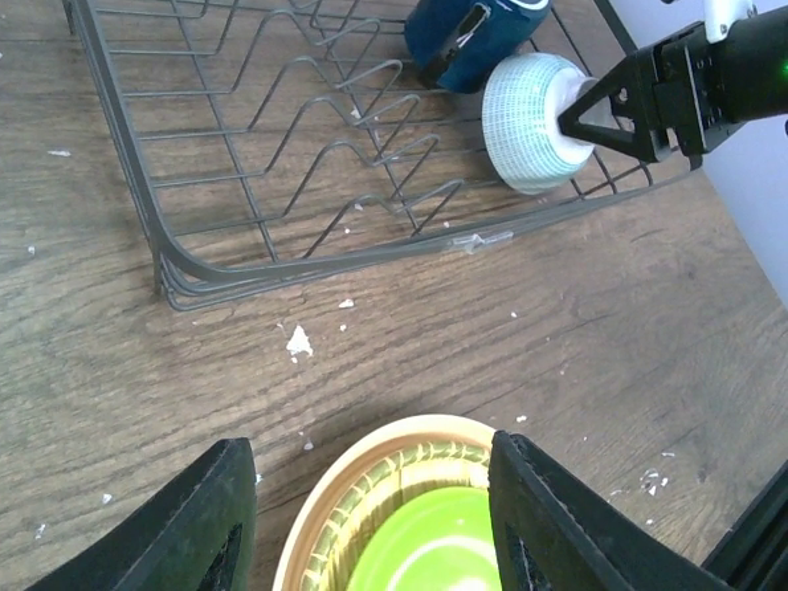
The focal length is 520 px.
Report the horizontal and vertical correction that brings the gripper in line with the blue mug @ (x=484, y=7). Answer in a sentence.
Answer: The in-plane displacement between the gripper axis and the blue mug @ (x=484, y=7) amounts to 3.1 inches right and 3.6 inches up.
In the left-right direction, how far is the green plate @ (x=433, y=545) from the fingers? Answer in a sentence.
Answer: The side-to-side move that centers the gripper on the green plate @ (x=433, y=545) is 1.2 inches right.
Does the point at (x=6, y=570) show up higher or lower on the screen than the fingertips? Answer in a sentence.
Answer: In the image, the point at (x=6, y=570) appears lower than the fingertips.
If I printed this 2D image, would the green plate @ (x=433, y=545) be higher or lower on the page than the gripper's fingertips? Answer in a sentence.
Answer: In the 2D image, the green plate @ (x=433, y=545) appears lower than the gripper's fingertips.
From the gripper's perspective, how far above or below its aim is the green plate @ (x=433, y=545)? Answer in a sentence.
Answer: The gripper-frame vertical offset from the gripper line to the green plate @ (x=433, y=545) comes out to 6.1 inches down.
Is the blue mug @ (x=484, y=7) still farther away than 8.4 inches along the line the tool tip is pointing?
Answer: Yes
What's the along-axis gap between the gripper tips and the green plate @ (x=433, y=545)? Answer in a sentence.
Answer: Only counting the approach direction, the green plate @ (x=433, y=545) is forward of the fingertip plane by 4.1 inches.
